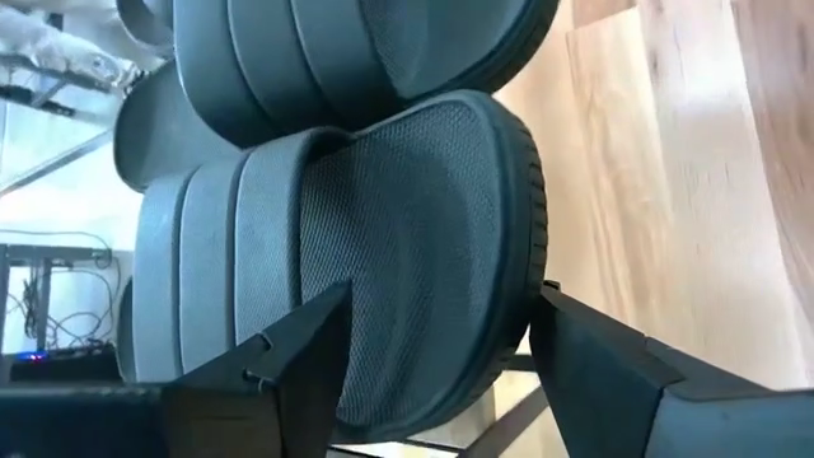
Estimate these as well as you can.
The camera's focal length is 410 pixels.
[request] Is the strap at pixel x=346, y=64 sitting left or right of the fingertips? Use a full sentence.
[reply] For alignment with the strap at pixel x=346, y=64, the direction of travel is left.
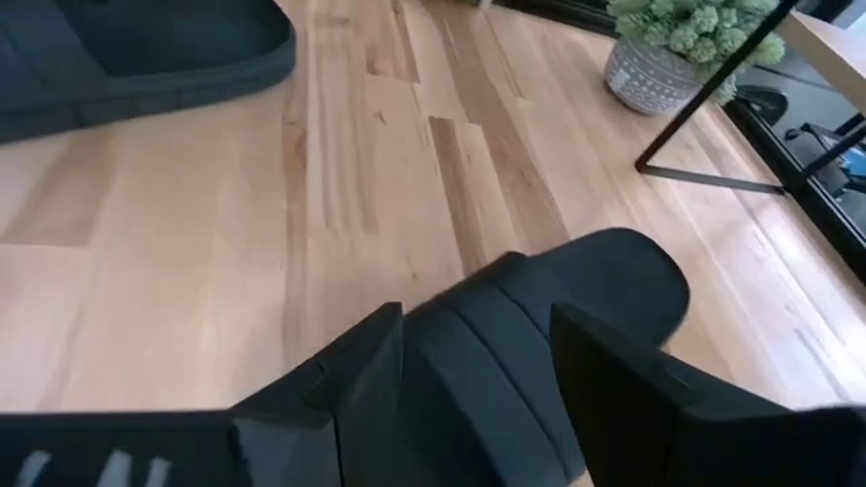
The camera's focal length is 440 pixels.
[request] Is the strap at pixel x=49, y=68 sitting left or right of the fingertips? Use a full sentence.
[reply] For alignment with the strap at pixel x=49, y=68, the direction of travel is left.
